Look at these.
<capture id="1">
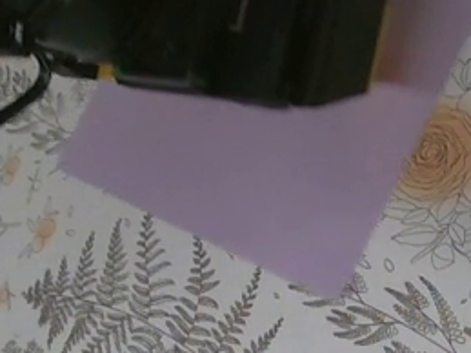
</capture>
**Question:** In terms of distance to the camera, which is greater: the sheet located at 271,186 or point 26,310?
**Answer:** point 26,310

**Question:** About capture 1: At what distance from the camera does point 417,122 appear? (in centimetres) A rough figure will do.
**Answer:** about 28 cm

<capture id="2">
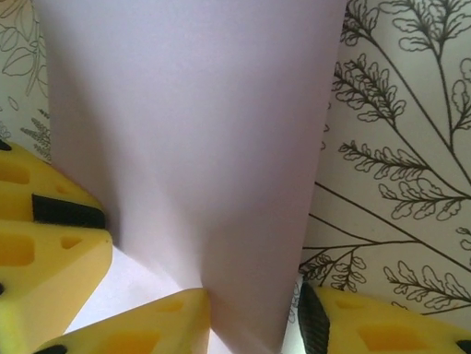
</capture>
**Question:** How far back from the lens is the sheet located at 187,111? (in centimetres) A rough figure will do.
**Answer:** about 9 cm

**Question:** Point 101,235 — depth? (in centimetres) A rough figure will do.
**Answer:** about 11 cm

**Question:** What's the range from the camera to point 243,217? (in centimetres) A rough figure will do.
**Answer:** about 9 cm

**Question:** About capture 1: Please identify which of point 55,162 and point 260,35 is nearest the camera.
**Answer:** point 260,35

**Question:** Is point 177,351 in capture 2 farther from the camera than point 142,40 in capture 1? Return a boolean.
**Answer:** false

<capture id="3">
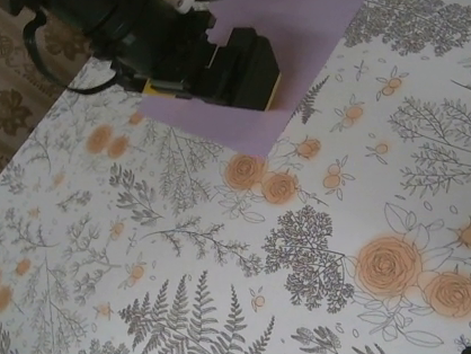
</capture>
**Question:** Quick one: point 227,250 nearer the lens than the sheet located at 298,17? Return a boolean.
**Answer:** true

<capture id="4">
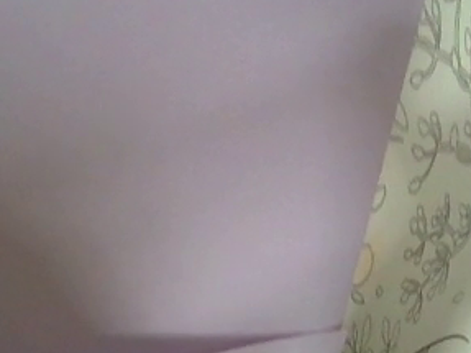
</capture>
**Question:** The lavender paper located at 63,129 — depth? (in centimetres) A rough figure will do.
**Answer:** about 7 cm

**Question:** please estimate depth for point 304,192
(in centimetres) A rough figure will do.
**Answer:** about 11 cm

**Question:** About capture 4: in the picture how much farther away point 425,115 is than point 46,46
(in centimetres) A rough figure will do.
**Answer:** about 7 cm

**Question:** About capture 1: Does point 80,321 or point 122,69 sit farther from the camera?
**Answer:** point 80,321

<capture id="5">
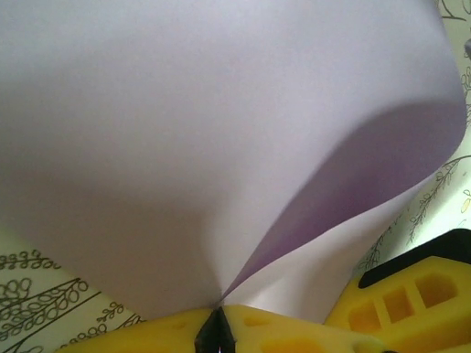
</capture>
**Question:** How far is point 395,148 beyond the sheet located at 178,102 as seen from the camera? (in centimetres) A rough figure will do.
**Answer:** about 5 cm

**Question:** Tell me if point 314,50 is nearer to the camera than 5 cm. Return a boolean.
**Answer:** false

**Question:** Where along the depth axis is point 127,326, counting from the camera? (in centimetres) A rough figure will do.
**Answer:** about 8 cm

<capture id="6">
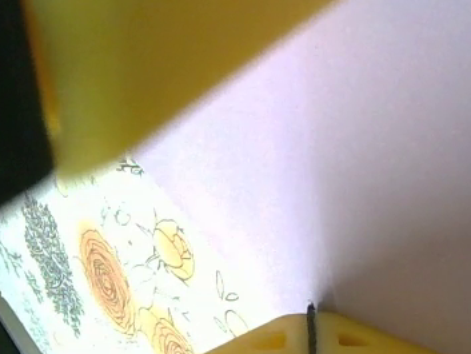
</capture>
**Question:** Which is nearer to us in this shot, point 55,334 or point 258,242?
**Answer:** point 258,242

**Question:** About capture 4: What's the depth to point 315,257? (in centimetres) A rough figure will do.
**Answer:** about 12 cm

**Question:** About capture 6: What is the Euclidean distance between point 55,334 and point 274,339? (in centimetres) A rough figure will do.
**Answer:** about 21 cm

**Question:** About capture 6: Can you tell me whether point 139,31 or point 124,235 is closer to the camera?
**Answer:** point 139,31

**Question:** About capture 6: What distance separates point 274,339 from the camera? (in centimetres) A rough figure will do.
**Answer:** about 8 cm

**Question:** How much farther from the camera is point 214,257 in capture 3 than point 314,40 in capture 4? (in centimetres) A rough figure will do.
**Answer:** 24 cm

